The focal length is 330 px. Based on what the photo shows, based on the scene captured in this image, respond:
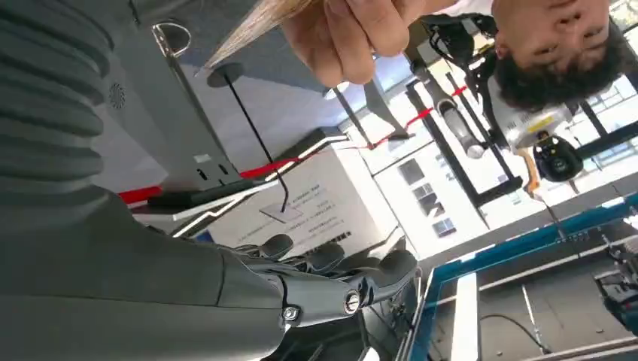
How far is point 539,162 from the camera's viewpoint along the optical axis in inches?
63.52

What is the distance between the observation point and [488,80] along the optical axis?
1580 mm

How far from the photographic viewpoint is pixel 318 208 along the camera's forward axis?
5.662 meters

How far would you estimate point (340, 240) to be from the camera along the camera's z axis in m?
5.588

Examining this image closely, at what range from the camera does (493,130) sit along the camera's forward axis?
163.6cm

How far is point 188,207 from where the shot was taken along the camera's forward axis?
3.325 feet
